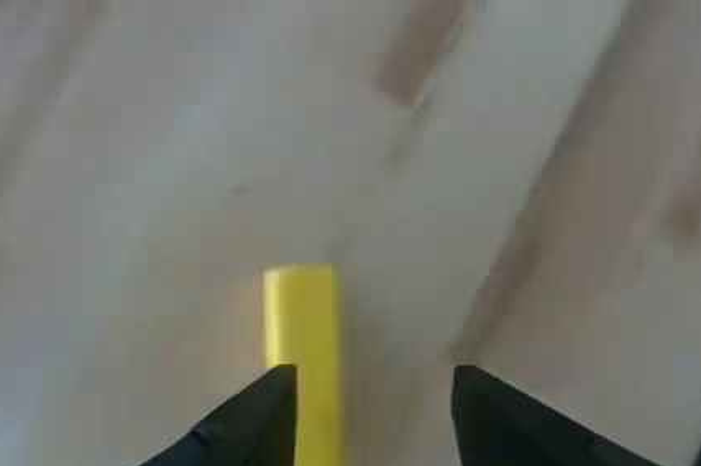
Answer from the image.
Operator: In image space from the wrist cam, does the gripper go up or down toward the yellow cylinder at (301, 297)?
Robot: Up.
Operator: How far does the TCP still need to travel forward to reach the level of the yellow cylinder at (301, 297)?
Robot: 2.3 cm.
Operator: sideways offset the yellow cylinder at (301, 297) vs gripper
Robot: Left: 1.8 cm.
